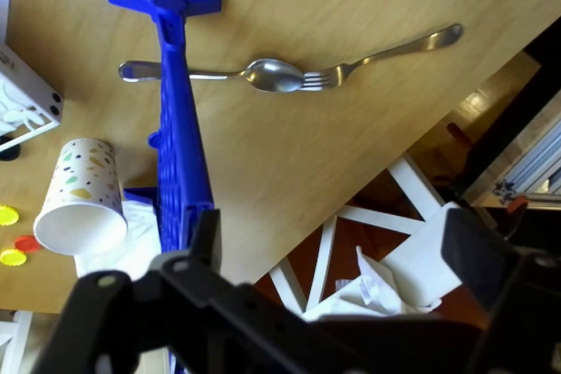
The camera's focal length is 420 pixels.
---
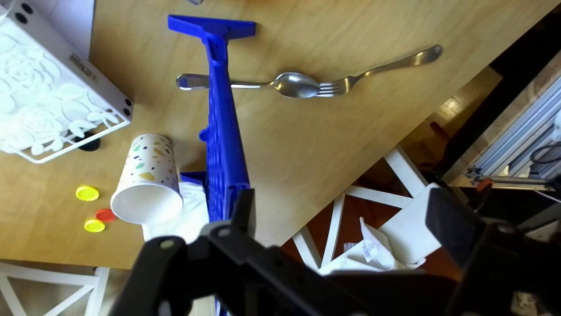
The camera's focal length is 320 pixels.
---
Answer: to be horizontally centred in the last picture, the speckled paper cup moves right.
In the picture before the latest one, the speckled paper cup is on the left.
